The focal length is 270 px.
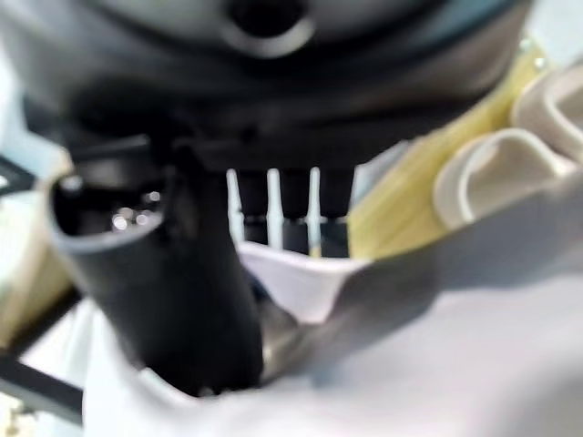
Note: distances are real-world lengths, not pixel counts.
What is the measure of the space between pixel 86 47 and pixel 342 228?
0.350 ft

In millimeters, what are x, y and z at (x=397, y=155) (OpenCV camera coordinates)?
(144, -97, 373)

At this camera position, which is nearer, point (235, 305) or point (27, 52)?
point (27, 52)

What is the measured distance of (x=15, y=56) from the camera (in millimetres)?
42

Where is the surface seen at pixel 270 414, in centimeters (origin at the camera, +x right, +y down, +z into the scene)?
(-0.5, 4.3, 6.3)

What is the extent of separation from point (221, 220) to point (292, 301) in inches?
2.17

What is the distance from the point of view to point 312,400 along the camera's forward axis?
6.4 cm

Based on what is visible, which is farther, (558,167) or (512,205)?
(558,167)

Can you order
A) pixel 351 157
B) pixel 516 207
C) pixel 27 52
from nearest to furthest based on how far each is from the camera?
pixel 27 52 → pixel 351 157 → pixel 516 207

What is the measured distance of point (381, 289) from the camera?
0.093 metres

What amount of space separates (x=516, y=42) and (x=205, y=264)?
0.241ft

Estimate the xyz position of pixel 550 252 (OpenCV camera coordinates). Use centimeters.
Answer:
(6.8, 0.7, 7.2)

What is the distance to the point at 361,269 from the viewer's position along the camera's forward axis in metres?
0.104

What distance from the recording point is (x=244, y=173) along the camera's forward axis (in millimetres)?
113

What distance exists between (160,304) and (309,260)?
60mm

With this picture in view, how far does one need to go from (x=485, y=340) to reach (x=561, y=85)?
0.996 ft

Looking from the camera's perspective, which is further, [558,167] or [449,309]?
[558,167]

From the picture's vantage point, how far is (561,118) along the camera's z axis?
0.780ft

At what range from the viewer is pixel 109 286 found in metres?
0.054

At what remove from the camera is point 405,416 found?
0.054 m

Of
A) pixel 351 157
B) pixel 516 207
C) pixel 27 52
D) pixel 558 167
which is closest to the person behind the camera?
pixel 27 52

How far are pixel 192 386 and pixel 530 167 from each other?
32.2cm

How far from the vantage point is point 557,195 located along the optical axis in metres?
0.087
